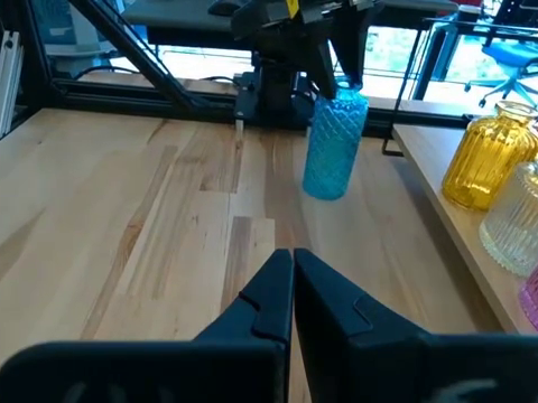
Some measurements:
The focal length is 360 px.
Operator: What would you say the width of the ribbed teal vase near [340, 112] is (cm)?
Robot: Around 5.1 cm, I'd say.
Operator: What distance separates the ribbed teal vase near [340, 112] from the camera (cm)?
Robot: It's roughly 36.0 cm from the lens.
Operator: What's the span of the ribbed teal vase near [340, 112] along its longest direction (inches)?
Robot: Roughly 5.2 in at its longest.
